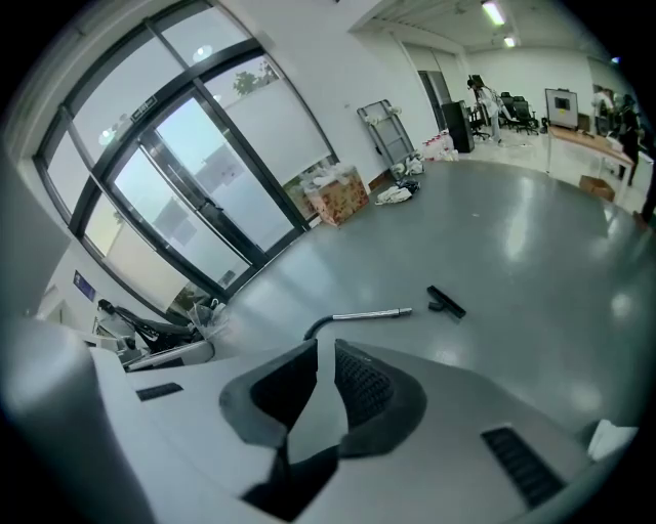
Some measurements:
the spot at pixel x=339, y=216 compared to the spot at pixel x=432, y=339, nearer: spot at pixel x=432, y=339
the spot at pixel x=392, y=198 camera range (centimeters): 159
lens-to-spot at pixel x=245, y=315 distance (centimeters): 160
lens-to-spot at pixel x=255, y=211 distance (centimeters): 183
